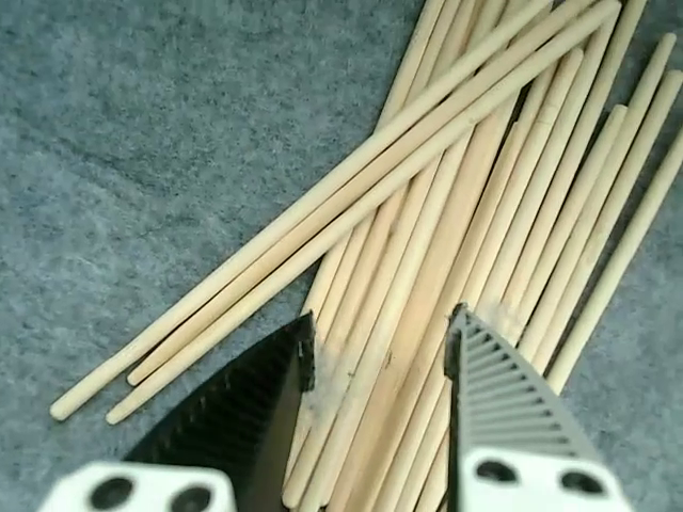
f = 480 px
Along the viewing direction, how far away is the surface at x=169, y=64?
14.0 cm.
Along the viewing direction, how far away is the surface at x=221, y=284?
14.0 cm.
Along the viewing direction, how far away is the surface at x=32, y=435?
14.4 cm.
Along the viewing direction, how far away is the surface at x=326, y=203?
13.8 cm.
